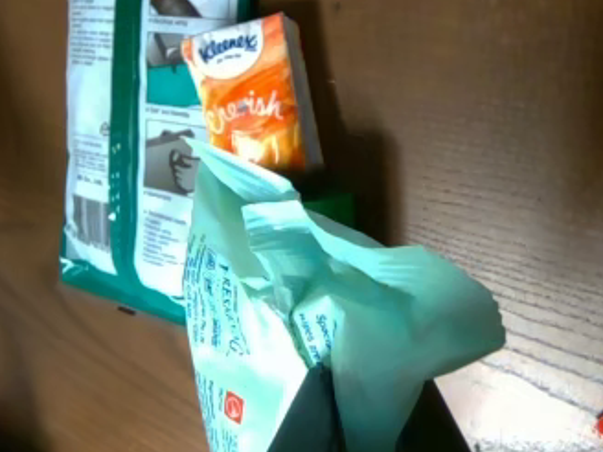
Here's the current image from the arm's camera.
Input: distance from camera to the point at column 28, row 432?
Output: about 49.9 cm
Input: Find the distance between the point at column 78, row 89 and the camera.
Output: about 36.7 cm
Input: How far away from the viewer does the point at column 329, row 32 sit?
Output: about 28.5 cm
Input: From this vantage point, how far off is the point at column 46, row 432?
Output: about 48.4 cm
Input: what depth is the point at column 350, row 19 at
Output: about 27.7 cm
